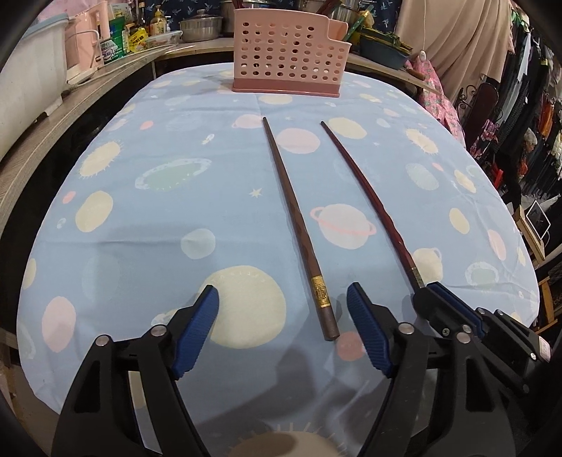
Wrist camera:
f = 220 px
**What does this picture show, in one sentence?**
Black robotic grippers reach over a table with a blue planet-patterned cover, where two dark chopsticks lie near a pink perforated basket.

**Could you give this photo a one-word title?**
Chopsticks

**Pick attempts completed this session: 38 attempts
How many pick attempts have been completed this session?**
38 attempts have been completed this session.

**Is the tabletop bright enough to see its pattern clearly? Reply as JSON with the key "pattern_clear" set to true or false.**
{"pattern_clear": true}

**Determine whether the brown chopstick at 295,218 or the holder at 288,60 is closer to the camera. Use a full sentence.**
In the depth comparison of the brown chopstick at 295,218 and the holder at 288,60, the closer one is the brown chopstick.

